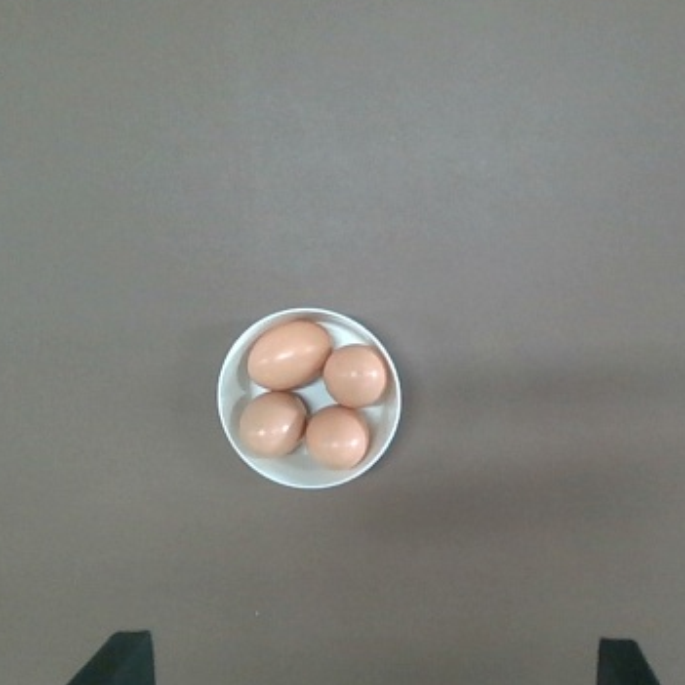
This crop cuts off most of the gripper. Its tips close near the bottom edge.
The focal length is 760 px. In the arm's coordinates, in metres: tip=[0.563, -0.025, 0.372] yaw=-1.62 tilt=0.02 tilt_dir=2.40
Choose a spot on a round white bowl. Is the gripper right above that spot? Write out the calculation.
Round white bowl: at (389, 406)
Going straight down, the gripper lands at: (418, 394)
Gap right in the picture ≈ -0.019 m
Gap up in the picture ≈ -0.002 m
Picture right, in the arm's axes = (cos(yaw), sin(yaw)) = (cos(-1.62), sin(-1.62)) = (-0.049, -0.999)
Picture up, in the arm's axes = (-sin(yaw), cos(yaw)) = (0.999, -0.049)
Move = gap right × picture right + gap up × picture up = -0.019 × (-0.049, -0.999) + (-0.002) × (0.999, -0.049) = (-0.001, 0.019) m
New position = tip + move = (0.563, -0.025) + (-0.001, 0.019) = (0.562, -0.006) m
Distance to move = √((-0.001)² + 0.019²) = 0.019 m
Lined up (within 0.02 m)? 0.019 < 0.02, so yes
